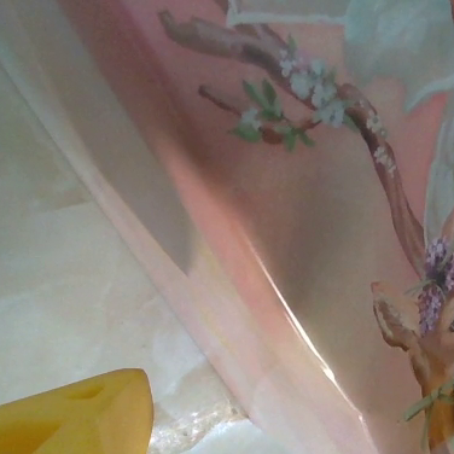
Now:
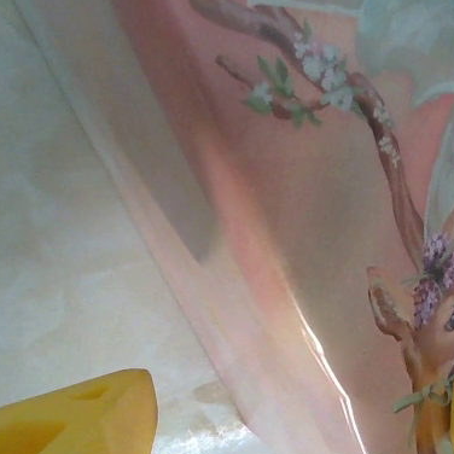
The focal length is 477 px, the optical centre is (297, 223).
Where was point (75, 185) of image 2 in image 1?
out of view
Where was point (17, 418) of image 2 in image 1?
on the gripper
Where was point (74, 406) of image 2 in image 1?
on the gripper
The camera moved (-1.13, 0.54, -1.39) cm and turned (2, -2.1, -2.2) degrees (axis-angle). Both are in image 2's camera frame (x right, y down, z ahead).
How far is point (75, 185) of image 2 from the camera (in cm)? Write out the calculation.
Match in image 1: out of view, so can't triangulate
Depth ≈ 13.1 cm
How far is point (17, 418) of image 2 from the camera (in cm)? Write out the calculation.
Match in image 1: it moves with the camera, so can't triangulate
Depth ≈ 7.2 cm
